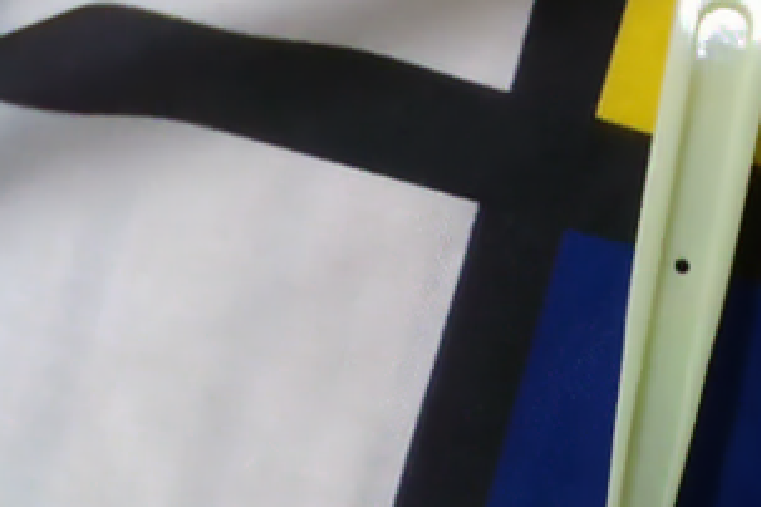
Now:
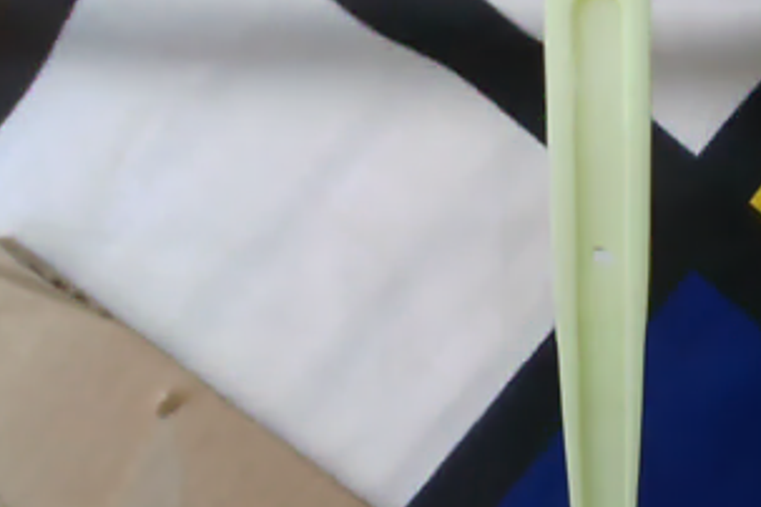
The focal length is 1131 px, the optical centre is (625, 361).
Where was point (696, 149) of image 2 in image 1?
[506, 84]
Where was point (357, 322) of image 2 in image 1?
[199, 454]
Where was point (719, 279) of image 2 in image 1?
[601, 220]
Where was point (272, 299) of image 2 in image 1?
[88, 470]
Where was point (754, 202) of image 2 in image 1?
[601, 114]
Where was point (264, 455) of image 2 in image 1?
out of view
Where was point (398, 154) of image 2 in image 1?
[161, 236]
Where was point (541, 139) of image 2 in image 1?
[320, 146]
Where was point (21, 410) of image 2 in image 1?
out of view
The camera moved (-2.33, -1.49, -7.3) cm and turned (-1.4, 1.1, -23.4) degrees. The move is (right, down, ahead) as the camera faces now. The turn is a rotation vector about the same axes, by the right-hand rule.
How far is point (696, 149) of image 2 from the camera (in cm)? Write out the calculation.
Same point in image 1: (506, 84)
Lens distortion: small
Corrected for the turn = (506, 84) rotated by (1.4, -1.1, 23.4) degrees = (610, 26)
Parallax in y = 26 - 149 = -123 px
Pixels from centre = 26 - 361 = -335 px
Depth = (focal length × move down - pixels from centre × move ahead) / parallax = (1131 × (-1.49) - (-335) × (-7.3)) / (-123) = (-1685.19 - 2445.5) / (-123) = -4130.69 / (-123) = 33.6 cm
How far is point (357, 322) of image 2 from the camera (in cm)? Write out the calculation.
Same point in image 1: (199, 454)
Lens distortion: small
Corrected for the turn = (199, 454) rotated by (1.4, -1.1, 23.4) degrees = (178, 245)
Parallax in x = 178 - 357 = -179 px
Pixels from centre = 178 - 625 = -447 px
Depth = (focal length × move right - pixels from centre × move ahead) / parallax = (1131 × (-2.33) - (-447) × (-7.3)) / (-179) = (-2635.23 - 3263.1) / (-179) = -5898.33 / (-179) = 33.0 cm
